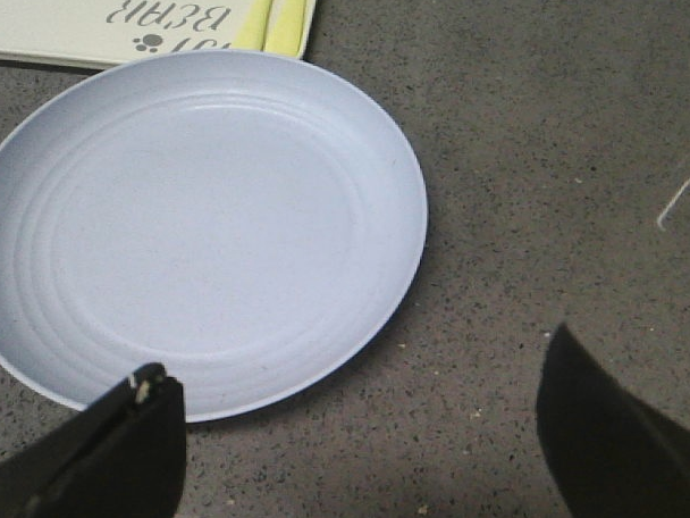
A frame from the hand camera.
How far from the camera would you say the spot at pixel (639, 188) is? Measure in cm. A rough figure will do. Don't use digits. Thirty-three centimetres
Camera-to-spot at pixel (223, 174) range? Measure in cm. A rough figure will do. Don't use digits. Thirty-three centimetres
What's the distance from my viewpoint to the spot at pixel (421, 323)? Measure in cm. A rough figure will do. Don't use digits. Twenty-eight centimetres
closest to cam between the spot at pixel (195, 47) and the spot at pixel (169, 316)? The spot at pixel (169, 316)
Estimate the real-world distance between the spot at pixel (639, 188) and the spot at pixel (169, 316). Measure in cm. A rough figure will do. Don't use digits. Twenty-seven centimetres
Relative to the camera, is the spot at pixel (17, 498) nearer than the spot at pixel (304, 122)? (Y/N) Y
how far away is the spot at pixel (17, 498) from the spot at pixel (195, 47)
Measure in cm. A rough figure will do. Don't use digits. Thirty-six centimetres
